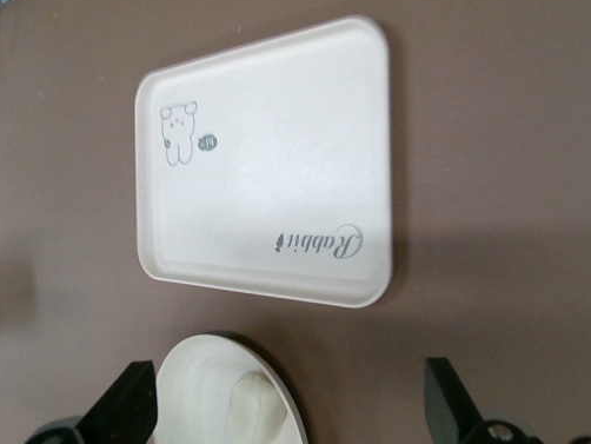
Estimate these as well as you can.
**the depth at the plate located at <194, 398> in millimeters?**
460

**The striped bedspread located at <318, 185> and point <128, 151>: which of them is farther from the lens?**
not in this picture

